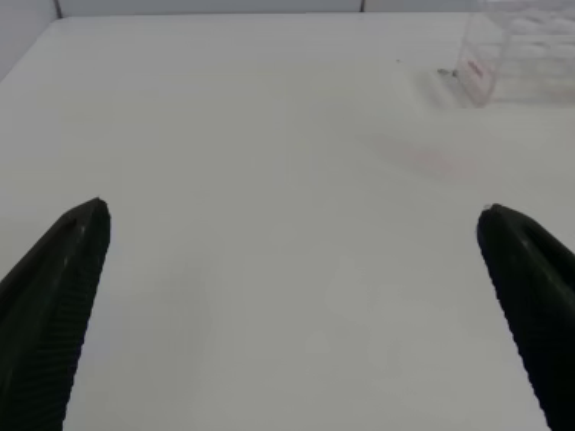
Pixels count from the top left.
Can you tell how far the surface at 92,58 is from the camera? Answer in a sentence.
I'd say 52.8cm.
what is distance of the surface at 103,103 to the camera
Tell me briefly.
45.6cm from the camera.
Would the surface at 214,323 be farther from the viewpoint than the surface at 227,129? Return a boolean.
false
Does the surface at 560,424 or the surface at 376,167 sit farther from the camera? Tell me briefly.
The surface at 376,167, I'd say.
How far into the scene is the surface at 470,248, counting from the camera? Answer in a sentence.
It's about 32.6cm away.
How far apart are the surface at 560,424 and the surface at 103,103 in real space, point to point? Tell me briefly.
Approximately 45.2cm.
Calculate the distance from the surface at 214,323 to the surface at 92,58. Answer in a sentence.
They're about 38.6cm apart.
